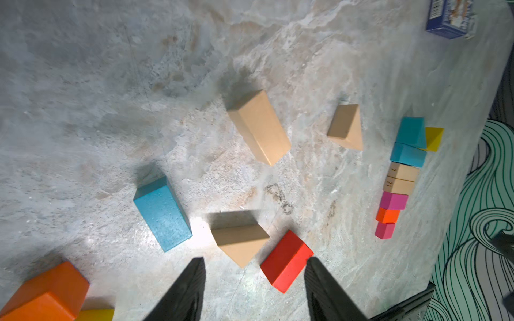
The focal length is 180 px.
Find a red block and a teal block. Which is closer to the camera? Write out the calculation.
Red block: at (284, 263), depth ≈ 21.1 cm
Teal block: at (156, 202), depth ≈ 13.6 cm
Comparison: 13.6 < 21.1
Answer: teal block
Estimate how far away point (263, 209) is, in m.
0.212
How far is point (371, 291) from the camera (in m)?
0.385
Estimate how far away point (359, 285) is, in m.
0.356
